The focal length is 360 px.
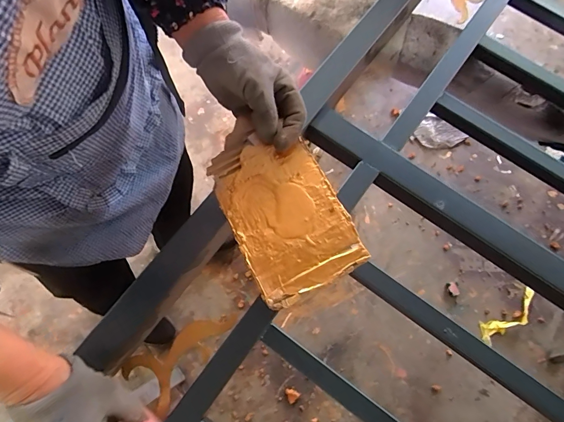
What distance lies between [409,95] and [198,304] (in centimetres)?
109.2

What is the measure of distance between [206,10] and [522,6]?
1.863 feet

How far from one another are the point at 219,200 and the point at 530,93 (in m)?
0.529

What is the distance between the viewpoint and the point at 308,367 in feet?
1.361

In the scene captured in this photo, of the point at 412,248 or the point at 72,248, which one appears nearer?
the point at 72,248

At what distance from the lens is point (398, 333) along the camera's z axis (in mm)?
1138

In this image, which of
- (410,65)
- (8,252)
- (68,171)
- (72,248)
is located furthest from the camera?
(410,65)

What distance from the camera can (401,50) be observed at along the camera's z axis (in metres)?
0.602

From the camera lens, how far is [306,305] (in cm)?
124.2

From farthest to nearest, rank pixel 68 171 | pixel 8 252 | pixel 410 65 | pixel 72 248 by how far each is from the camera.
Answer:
1. pixel 410 65
2. pixel 72 248
3. pixel 8 252
4. pixel 68 171

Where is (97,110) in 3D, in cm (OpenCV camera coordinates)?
(-18.1, -9.9, 35.7)

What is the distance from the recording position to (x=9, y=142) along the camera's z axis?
31.7 centimetres

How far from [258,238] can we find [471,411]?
1165 millimetres

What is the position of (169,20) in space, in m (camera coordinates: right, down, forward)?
(-0.107, -0.181, 0.346)

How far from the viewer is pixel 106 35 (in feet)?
1.148

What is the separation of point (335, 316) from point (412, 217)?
0.431 meters

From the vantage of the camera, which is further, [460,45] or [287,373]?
[287,373]

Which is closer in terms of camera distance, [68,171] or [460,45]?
[68,171]

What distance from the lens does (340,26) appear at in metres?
0.603

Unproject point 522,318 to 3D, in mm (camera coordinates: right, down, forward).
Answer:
(783, 351, 1183)

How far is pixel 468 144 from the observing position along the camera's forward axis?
138.4 centimetres

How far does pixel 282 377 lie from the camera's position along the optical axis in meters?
1.116

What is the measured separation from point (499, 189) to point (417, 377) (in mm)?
746
